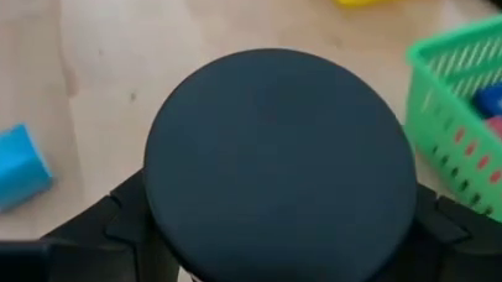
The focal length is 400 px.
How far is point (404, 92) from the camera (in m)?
0.24
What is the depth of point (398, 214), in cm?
6.2
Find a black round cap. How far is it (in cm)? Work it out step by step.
Location: (280, 171)
Edges: (182, 83), (374, 274)
Apparent size = √((374 − 182)² + (274 − 83)²) = 271 px
Actual size ≈ 4.4 cm
Distance from the camera = focal length × actual size / apparent size = 400 × 4.4 / 271 = 6.5 cm
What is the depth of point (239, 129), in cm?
7.0
